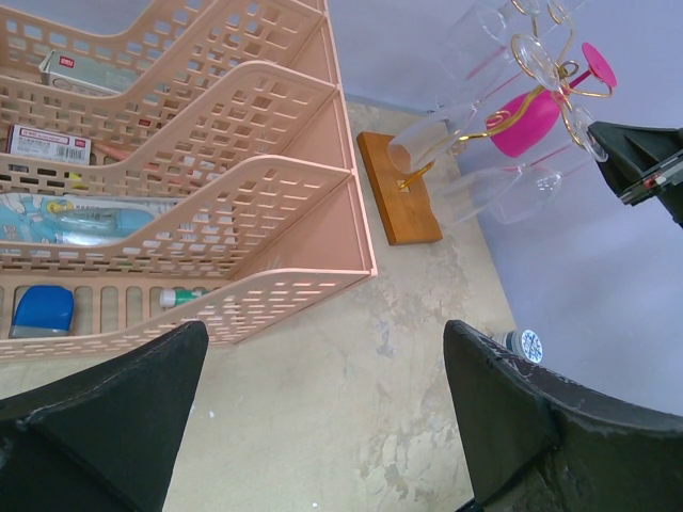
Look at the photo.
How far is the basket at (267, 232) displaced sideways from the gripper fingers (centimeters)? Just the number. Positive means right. -6.5
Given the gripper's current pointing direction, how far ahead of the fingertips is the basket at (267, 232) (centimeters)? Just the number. 20.2
